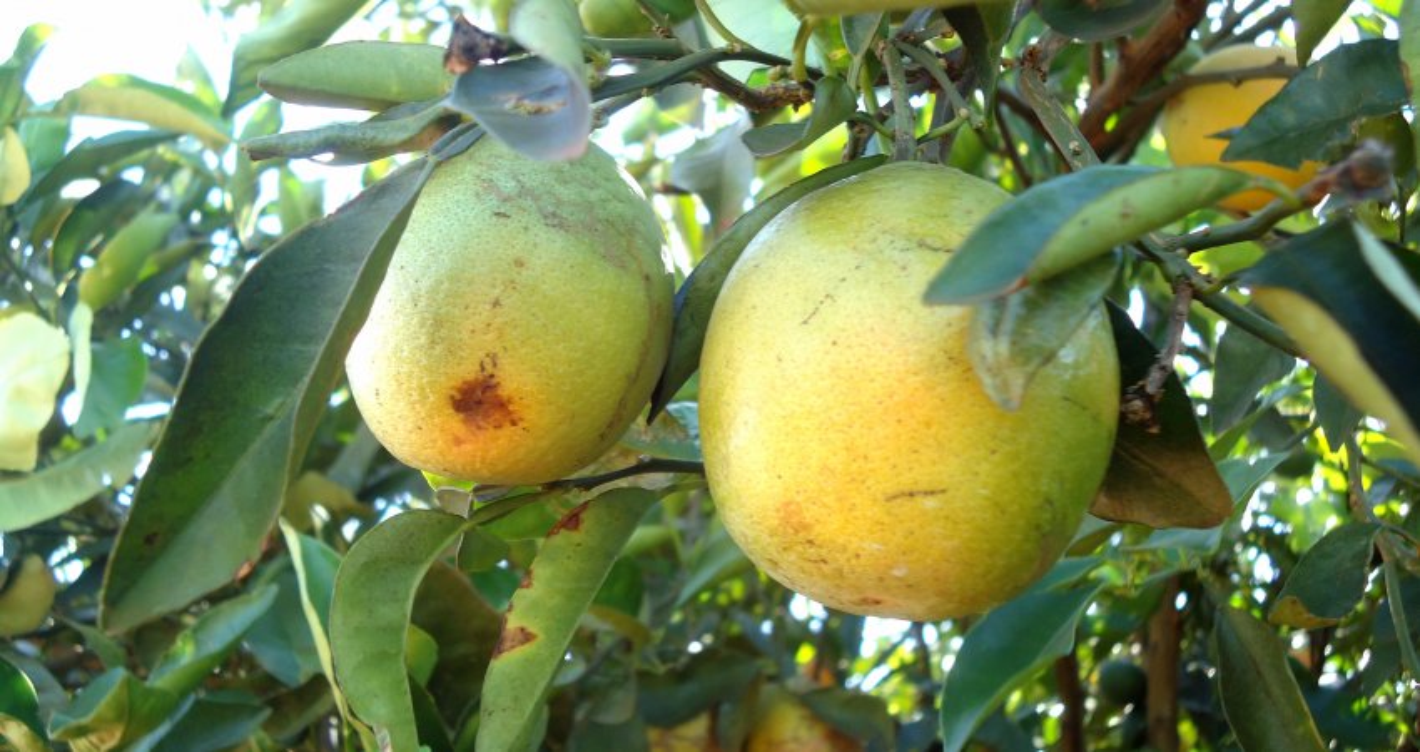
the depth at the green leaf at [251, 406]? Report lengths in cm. 37.8
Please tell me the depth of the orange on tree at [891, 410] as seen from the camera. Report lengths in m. 0.374
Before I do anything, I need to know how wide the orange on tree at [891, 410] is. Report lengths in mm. 76
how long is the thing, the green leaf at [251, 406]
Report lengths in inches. 3.8
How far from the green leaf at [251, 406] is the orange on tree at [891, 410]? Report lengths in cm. 11.3
